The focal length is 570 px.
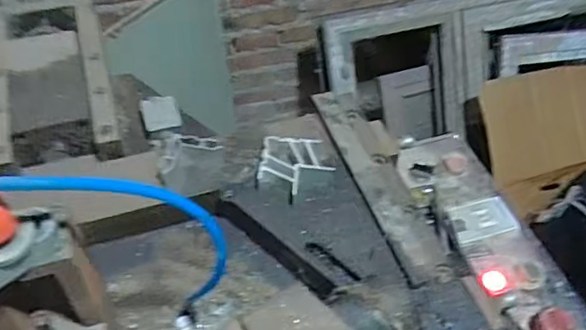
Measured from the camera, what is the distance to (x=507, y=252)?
699 mm

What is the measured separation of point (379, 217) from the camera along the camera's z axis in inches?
23.82

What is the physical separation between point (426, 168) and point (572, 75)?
32.75 inches

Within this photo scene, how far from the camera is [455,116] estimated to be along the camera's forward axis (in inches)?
57.21

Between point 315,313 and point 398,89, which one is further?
point 398,89

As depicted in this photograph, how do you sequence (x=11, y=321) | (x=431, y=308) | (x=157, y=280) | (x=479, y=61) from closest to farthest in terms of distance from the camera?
1. (x=11, y=321)
2. (x=431, y=308)
3. (x=157, y=280)
4. (x=479, y=61)

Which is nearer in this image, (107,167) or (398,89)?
(107,167)

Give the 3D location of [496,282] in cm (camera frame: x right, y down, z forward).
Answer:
(23.7, 13.7, 66.5)

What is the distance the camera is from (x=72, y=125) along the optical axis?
26.84 inches

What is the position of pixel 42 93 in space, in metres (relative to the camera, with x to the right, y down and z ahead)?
(-0.304, -0.086, 0.691)

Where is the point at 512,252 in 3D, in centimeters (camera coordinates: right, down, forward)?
(26.8, 10.7, 69.7)

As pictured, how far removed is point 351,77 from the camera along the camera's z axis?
52.10 inches

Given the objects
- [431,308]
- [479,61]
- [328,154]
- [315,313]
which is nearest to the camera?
[315,313]

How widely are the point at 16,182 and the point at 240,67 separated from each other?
1245 mm

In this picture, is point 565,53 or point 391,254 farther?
point 565,53

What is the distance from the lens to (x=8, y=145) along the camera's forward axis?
2.104ft

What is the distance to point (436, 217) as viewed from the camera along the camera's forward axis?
716 mm

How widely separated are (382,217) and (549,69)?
3.248ft

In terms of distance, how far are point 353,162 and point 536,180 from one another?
97.7cm

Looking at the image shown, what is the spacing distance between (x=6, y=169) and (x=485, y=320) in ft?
1.770

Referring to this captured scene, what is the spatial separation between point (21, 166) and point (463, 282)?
20.07 inches

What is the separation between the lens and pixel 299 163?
62.8 cm

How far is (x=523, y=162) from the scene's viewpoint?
57.23 inches
